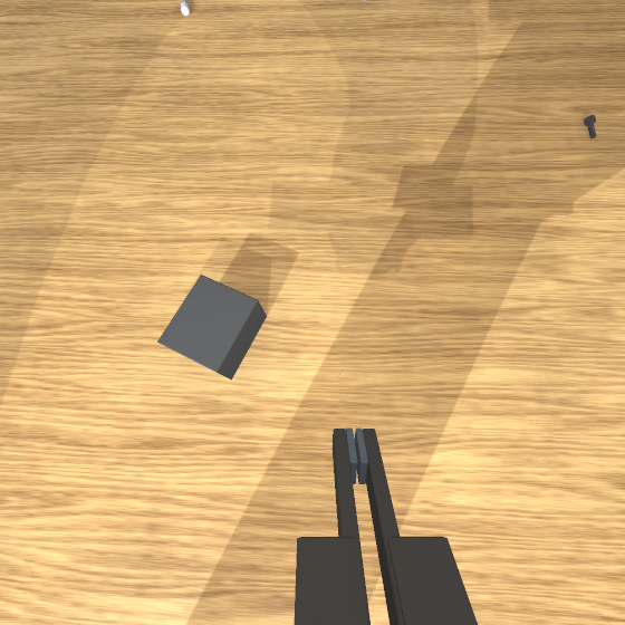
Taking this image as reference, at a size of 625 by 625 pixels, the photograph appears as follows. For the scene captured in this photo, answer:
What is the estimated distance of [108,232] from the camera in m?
0.259

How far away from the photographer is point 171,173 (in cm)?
27.7

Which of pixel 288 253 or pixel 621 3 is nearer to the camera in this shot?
pixel 288 253

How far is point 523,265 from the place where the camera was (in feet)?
0.771

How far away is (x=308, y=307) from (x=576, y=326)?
181 millimetres

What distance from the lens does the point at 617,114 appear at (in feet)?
0.912

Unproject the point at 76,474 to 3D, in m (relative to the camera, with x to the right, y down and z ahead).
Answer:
(-0.146, 0.100, 0.200)

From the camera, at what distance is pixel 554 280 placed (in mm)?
230

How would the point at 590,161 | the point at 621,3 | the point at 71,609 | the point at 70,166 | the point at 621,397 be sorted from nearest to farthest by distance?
the point at 71,609, the point at 621,397, the point at 590,161, the point at 70,166, the point at 621,3

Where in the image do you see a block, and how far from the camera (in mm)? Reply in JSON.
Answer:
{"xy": [214, 326], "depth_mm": 194}

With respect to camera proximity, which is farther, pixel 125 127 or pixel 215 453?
pixel 125 127

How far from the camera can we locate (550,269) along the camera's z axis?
0.233 metres

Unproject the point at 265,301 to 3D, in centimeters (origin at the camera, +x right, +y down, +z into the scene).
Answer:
(-3.4, -0.8, 23.4)

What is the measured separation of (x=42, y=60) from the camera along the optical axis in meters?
0.333

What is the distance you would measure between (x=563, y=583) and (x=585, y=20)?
474mm

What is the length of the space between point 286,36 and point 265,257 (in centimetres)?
25.3

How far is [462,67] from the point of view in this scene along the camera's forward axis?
0.999ft

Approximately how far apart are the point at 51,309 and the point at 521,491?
333 millimetres

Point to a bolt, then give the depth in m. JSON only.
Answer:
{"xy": [590, 125], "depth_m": 0.268}
